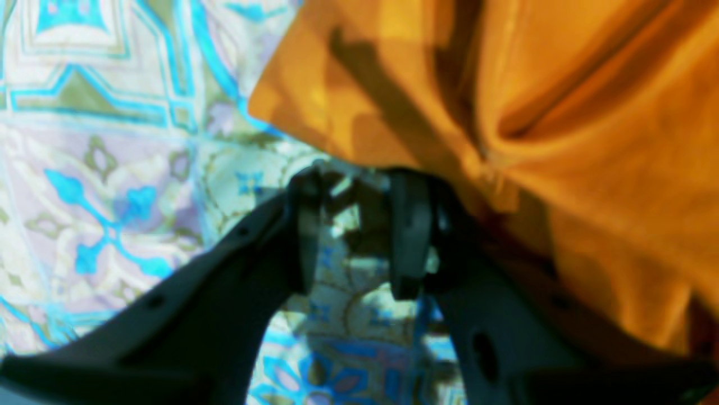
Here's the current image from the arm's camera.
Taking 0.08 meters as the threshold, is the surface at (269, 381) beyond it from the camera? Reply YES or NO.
YES.

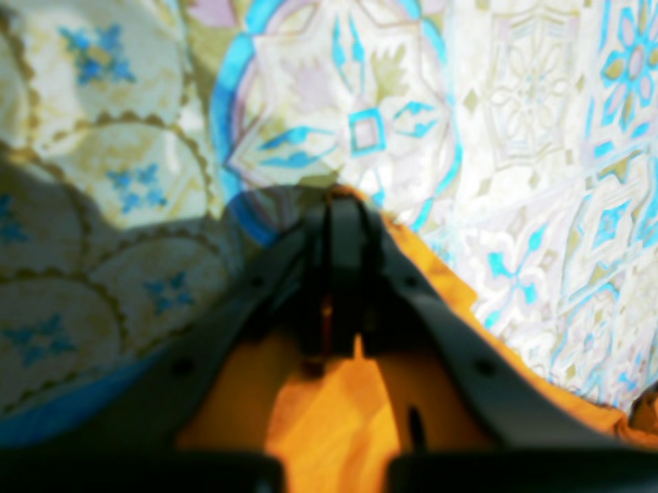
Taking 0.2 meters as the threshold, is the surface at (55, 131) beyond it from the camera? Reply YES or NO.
NO.

